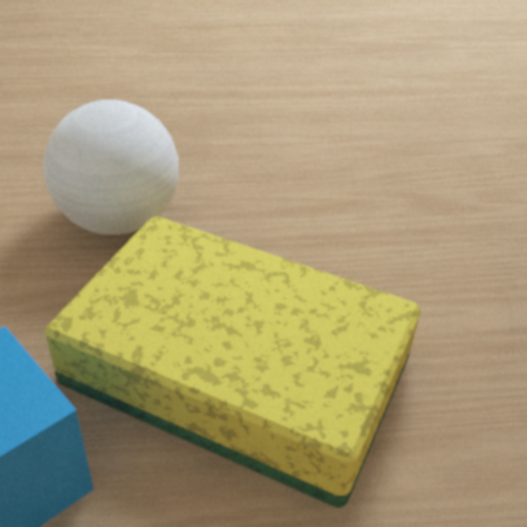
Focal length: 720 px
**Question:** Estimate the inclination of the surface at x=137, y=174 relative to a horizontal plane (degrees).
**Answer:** 65°

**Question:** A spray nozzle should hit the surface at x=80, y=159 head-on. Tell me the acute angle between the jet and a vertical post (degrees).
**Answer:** 50°

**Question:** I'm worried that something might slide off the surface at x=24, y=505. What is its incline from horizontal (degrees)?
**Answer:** 90°

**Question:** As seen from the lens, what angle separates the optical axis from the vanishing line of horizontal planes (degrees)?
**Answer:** 42°

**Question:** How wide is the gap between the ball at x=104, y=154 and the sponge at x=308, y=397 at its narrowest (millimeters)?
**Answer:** 8 mm

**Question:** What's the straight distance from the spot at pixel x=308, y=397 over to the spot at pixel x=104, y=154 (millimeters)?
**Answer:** 126 mm

